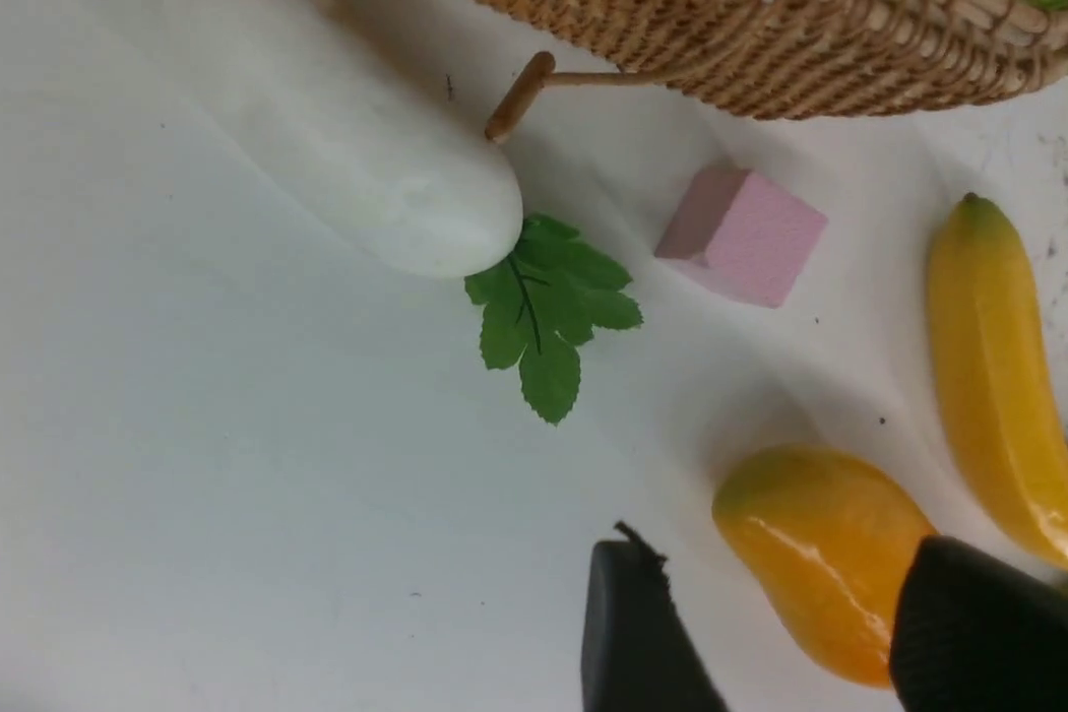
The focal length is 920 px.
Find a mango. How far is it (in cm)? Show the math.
Position in the image: (814, 548)
Opposite edges: (772, 606), (914, 502)
Size in pixels = sqrt((914 - 772)**2 + (606 - 502)**2) = 176 px
True size ~ 6.1 cm
Distance from the camera = focal length * true size / size in pixels = 920 * 6.1 / 176 = 31.9 cm
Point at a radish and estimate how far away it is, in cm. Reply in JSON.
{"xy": [378, 174], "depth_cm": 26.0}
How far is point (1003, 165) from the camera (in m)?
0.369
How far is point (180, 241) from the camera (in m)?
0.297
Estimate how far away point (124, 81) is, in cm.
28.6
